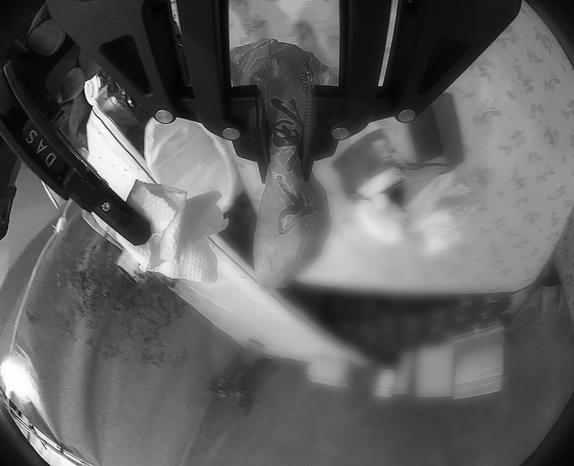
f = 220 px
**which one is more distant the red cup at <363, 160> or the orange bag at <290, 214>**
the red cup

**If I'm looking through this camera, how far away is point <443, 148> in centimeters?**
approximately 18.3 cm

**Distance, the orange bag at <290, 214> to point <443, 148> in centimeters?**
approximately 20.4 cm

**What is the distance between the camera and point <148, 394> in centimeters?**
approximately 67.2 cm

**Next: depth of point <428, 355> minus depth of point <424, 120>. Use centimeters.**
approximately 44.0 cm

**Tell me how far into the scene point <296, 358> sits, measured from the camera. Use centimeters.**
approximately 106.6 cm

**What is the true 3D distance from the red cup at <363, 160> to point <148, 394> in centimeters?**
approximately 120.5 cm

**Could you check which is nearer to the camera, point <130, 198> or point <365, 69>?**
point <365, 69>

